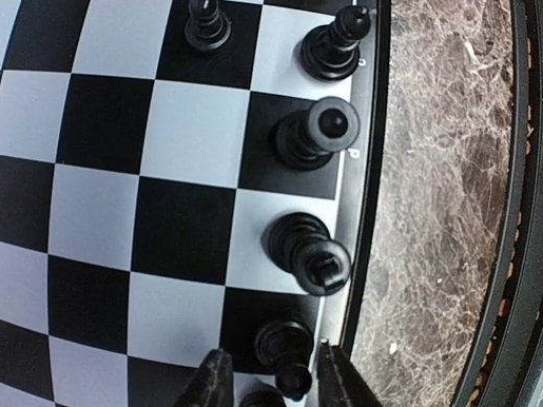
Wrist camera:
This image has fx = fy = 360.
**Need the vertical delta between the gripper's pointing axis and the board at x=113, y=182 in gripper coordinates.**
Up: 3.9 centimeters

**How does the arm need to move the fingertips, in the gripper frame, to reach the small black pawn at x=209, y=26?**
Left: 2.0 centimeters / up: 8.5 centimeters / forward: 4.9 centimeters

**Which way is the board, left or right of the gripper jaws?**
Left

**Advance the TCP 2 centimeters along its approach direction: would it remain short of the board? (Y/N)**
Y

